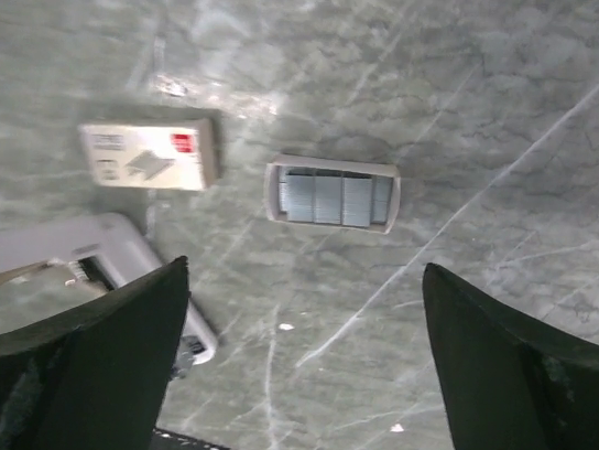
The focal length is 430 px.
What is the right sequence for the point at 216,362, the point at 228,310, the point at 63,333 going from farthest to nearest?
the point at 216,362, the point at 228,310, the point at 63,333

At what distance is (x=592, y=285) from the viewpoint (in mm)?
207

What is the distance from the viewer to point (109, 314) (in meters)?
0.097

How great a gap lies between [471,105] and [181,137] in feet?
0.409

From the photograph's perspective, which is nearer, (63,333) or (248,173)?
(63,333)

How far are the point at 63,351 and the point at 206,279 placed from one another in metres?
0.170

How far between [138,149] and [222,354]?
0.143 meters

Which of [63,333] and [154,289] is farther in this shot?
[154,289]

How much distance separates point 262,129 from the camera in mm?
198

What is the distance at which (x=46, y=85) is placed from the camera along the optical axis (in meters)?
0.207

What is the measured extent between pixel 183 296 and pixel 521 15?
0.160 meters

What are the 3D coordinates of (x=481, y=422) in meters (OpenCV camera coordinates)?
(0.040, 0.043, 0.093)

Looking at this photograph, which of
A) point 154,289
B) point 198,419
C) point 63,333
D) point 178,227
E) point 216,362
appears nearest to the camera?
point 63,333

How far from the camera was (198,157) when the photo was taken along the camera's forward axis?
7.59 inches

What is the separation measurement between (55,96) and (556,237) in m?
0.247

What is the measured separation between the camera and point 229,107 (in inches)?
7.72

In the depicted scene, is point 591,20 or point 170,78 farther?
point 170,78

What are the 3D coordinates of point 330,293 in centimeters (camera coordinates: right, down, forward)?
(1.7, 3.8, 23.8)

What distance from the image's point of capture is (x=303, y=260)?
0.231 m

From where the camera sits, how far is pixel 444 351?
0.121 metres

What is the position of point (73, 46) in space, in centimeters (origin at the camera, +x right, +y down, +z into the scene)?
(-10.1, -8.0, 19.5)

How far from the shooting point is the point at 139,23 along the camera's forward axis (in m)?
0.185

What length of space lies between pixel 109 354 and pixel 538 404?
8.4 cm
